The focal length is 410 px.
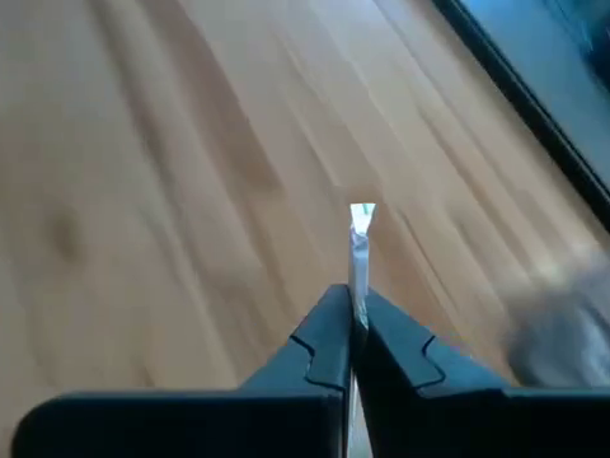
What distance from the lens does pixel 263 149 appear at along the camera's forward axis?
34.0cm

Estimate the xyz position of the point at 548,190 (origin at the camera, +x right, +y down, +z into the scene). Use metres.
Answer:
(0.257, -0.041, 0.428)

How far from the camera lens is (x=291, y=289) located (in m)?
0.290

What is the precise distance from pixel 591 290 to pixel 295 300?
292 mm

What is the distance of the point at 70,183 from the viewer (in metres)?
0.277

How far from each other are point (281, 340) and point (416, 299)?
11.2cm

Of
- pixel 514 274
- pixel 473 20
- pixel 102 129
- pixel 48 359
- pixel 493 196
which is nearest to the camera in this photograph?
pixel 48 359

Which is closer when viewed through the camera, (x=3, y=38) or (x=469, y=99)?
(x=3, y=38)

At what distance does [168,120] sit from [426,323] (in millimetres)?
253

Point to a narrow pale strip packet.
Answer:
(359,248)

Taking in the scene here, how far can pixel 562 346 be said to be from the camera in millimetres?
337

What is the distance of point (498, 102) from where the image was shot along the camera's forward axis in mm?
475

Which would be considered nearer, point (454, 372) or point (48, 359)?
point (454, 372)

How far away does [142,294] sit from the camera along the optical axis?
0.846 feet

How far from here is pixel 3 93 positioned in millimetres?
292

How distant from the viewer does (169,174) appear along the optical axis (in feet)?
0.992

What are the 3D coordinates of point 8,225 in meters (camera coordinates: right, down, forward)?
(-0.180, -0.002, 0.253)

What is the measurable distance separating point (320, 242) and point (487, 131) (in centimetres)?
25.4
